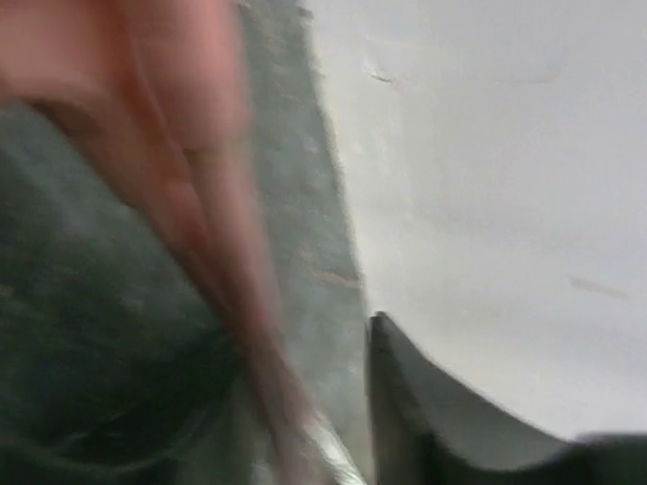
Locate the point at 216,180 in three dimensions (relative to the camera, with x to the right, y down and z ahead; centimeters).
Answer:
(-1.8, -1.0, 10.4)

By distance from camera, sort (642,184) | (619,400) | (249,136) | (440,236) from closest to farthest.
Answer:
(249,136), (642,184), (440,236), (619,400)

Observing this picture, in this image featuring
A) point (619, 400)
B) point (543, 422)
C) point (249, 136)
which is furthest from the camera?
point (543, 422)

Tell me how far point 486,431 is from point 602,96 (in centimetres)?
12.0

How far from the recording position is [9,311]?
86 millimetres

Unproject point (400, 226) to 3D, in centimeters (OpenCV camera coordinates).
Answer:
(3.0, -0.6, 23.8)

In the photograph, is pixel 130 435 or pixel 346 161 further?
pixel 346 161

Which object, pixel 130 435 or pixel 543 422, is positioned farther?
pixel 543 422

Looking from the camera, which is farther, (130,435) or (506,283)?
(506,283)

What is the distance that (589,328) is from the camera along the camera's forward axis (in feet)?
0.79

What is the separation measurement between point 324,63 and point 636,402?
7.89 inches

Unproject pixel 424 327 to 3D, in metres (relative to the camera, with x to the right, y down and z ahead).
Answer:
(0.047, 0.040, 0.288)

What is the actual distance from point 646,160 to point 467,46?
2.37 inches

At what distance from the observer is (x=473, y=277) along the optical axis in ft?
0.81

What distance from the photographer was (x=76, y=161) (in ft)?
0.30

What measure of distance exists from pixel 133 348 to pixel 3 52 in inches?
2.36

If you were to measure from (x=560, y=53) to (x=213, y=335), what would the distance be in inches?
4.45

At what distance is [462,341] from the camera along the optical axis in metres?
0.29

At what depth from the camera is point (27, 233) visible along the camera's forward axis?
0.09 metres

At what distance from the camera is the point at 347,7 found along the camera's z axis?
172 millimetres

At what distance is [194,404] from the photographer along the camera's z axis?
0.09 m

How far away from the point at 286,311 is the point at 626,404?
18.3cm

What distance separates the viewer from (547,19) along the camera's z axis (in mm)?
155
